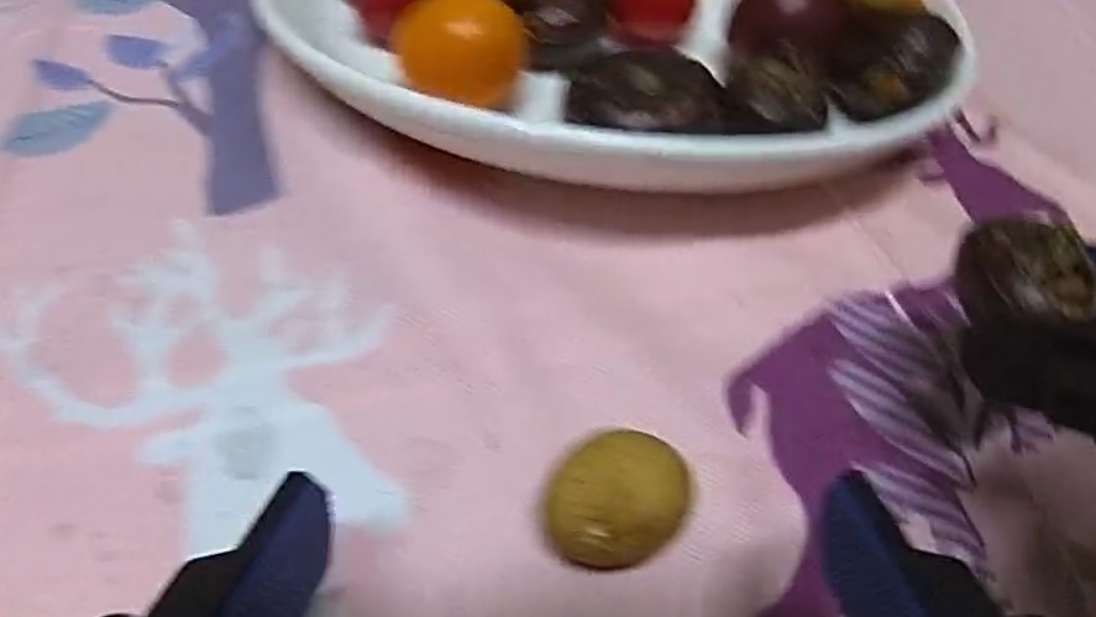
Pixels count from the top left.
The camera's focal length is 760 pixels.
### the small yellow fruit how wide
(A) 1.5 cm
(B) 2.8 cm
B

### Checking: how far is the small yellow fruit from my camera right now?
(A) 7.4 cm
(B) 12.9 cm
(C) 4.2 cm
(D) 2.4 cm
B

